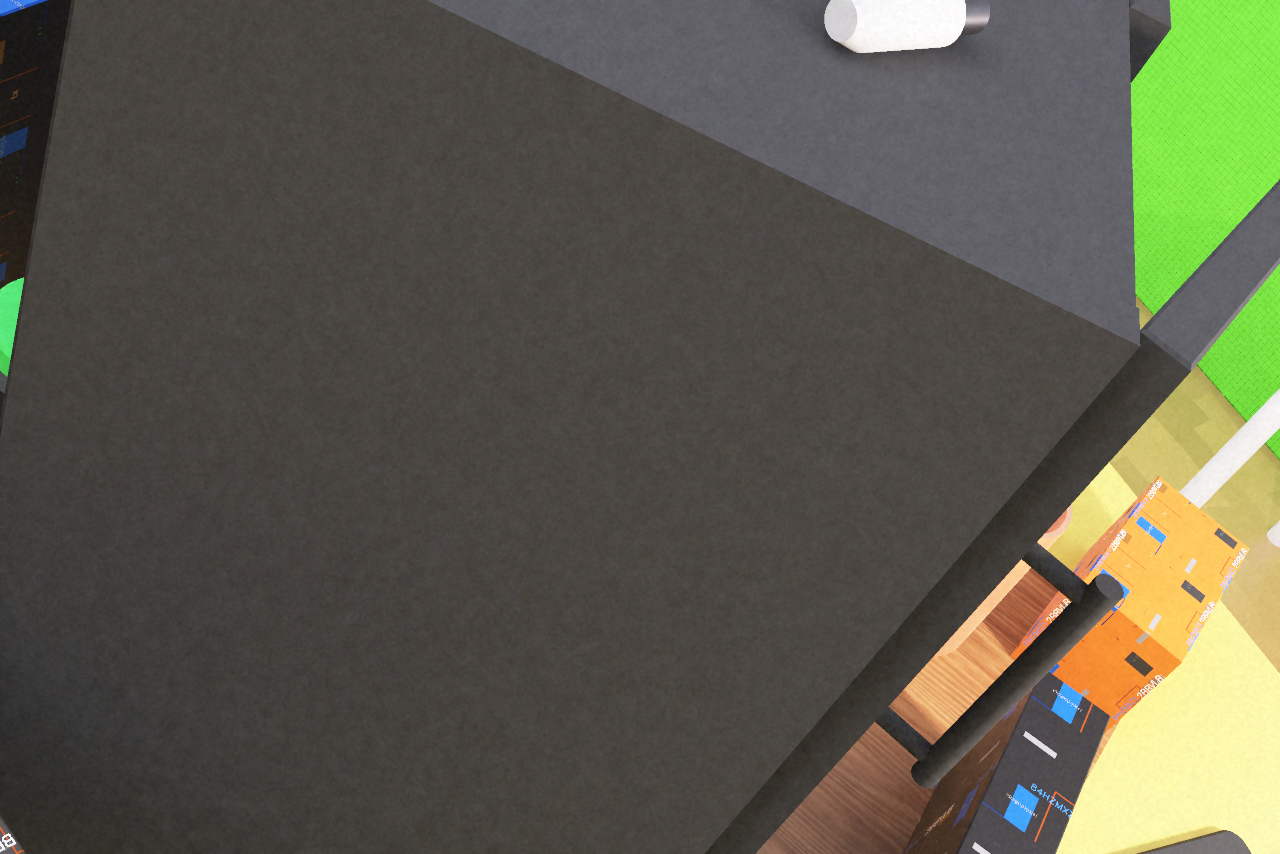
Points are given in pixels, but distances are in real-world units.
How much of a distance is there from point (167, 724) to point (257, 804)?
0.143 ft

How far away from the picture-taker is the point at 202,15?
344 mm

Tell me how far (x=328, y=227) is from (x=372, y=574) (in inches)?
4.58

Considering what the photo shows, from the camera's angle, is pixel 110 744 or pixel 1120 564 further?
pixel 1120 564

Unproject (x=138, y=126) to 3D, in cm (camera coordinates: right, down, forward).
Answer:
(-11.4, -6.8, 36.7)

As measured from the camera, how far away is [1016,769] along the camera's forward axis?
0.727 metres

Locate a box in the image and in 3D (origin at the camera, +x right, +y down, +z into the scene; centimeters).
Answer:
(1157,603), at (27.9, 9.5, 87.1)

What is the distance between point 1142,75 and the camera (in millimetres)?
2354

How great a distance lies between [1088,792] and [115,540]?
1.909ft

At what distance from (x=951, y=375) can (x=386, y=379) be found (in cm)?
13.8

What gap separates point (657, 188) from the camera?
0.348 metres

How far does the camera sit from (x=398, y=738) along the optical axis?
499 millimetres

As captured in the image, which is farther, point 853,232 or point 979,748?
point 979,748

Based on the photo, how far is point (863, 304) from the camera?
356mm

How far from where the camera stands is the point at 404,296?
1.255ft

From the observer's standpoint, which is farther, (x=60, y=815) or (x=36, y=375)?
(x=60, y=815)

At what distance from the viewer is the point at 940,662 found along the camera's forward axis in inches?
34.89

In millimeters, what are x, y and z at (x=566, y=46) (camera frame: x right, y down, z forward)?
(-15, -80, 339)
